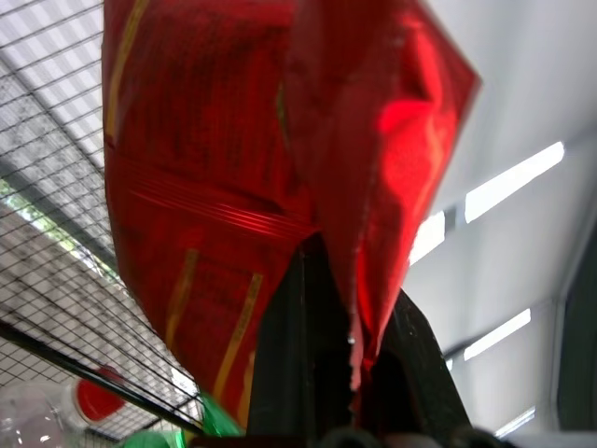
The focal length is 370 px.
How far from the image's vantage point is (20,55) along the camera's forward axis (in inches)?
20.58

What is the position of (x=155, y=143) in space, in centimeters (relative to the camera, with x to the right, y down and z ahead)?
(-4.5, -2.6, 11.6)

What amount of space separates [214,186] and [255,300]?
3.6 centimetres

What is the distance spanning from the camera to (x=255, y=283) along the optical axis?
0.361 ft

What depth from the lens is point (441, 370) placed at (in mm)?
64

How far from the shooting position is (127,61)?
117 millimetres

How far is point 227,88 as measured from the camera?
0.11 meters

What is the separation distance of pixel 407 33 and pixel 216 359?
0.10 metres

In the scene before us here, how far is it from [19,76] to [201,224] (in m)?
0.61

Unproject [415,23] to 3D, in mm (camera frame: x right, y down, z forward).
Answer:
(23, -39, 71)

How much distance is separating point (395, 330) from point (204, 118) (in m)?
0.08

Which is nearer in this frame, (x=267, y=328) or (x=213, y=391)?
(x=267, y=328)

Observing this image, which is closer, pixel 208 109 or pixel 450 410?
pixel 450 410

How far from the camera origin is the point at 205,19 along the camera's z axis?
0.10m

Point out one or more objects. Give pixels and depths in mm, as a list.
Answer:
- foil [233, 159]: 110 mm

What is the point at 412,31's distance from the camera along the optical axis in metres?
0.07

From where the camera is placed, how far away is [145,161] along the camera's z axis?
11.9 cm
